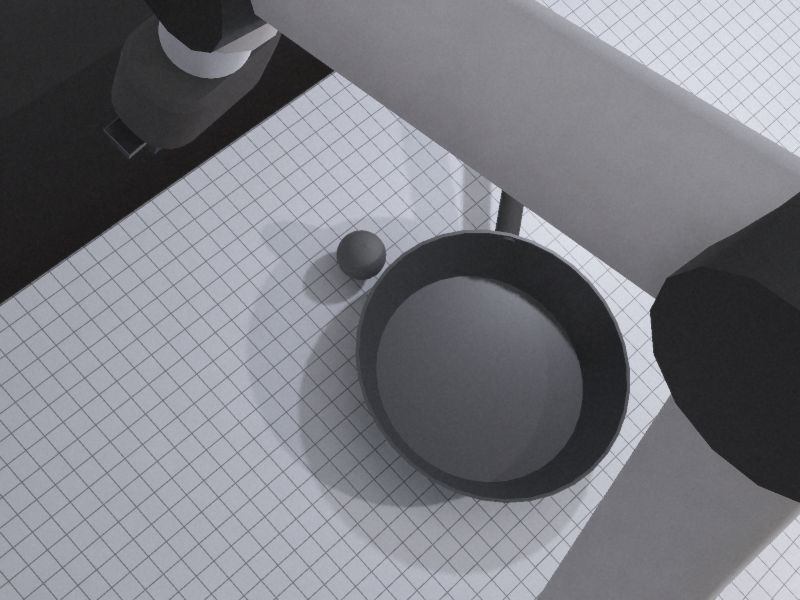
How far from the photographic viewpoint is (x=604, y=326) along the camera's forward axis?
1.145m

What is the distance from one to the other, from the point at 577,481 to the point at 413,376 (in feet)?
0.535

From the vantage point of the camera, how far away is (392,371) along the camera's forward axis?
1.115 meters

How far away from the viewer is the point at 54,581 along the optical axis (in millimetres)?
990

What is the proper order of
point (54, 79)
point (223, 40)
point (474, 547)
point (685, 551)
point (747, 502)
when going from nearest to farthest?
1. point (747, 502)
2. point (685, 551)
3. point (223, 40)
4. point (474, 547)
5. point (54, 79)

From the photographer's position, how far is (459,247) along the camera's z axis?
114.3 cm

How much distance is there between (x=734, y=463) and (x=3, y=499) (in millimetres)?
701

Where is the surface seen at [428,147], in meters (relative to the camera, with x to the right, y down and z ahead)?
(0.026, -0.140, 1.210)

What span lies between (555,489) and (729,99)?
477mm

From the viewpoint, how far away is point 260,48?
0.727 m

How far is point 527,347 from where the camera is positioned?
1.155 m

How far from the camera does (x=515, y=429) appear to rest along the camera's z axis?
1124 millimetres

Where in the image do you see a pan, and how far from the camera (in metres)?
[493,363], 1.141 metres

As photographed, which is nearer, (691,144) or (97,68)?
(691,144)

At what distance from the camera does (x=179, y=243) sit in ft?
3.657

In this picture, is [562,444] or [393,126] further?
[393,126]

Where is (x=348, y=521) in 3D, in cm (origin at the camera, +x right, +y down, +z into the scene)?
(-4.2, 17.9, 106.3)

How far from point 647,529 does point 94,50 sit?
872mm
